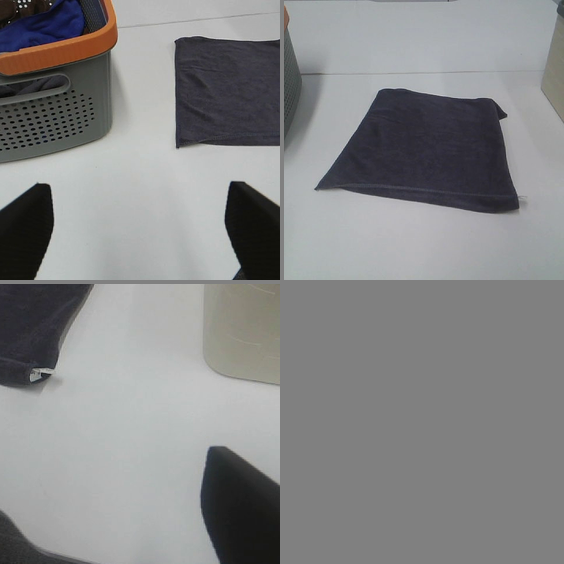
hand lateral shift for the small white tag at (x=40, y=373): 0.050 m left.
